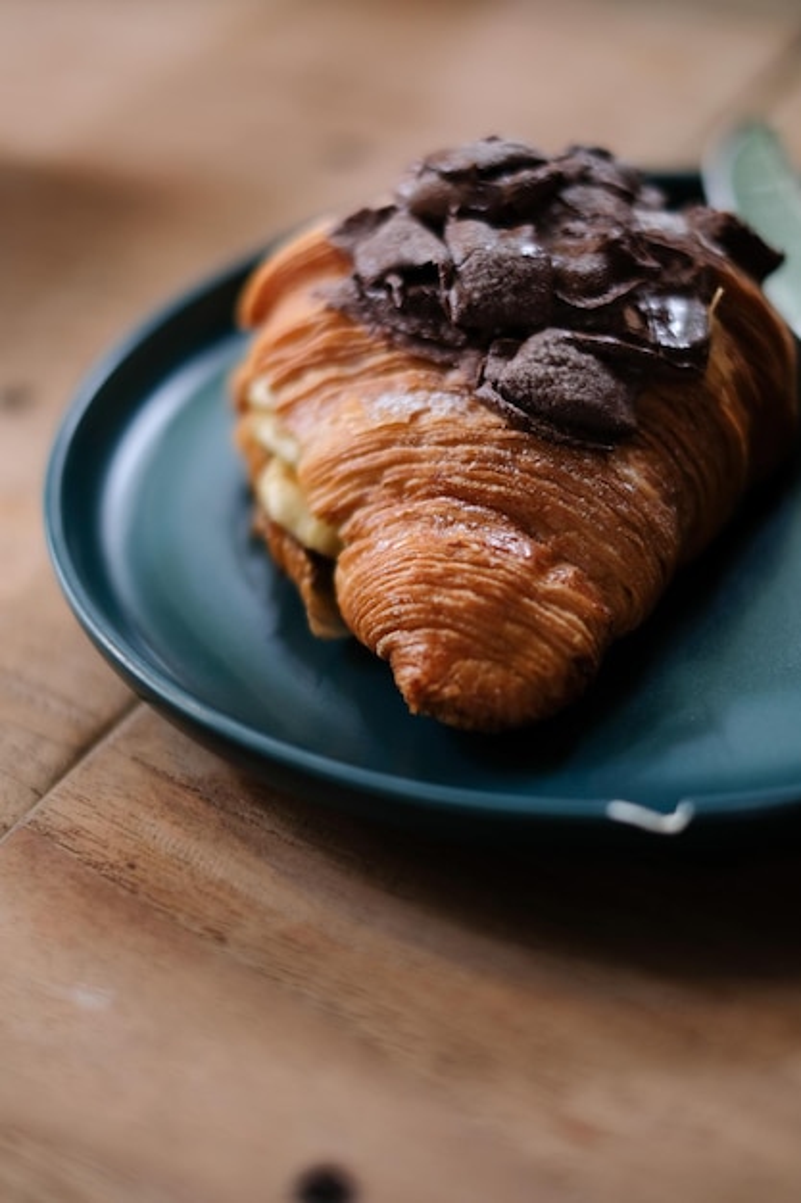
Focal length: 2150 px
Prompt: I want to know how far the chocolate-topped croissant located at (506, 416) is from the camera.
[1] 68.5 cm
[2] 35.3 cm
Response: 2

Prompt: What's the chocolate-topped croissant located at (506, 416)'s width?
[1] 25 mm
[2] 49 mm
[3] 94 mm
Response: 3

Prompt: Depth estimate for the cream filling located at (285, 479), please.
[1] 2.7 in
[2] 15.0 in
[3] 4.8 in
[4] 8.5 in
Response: 2

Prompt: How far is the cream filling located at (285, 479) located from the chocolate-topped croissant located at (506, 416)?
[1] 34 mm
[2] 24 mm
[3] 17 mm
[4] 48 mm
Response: 4

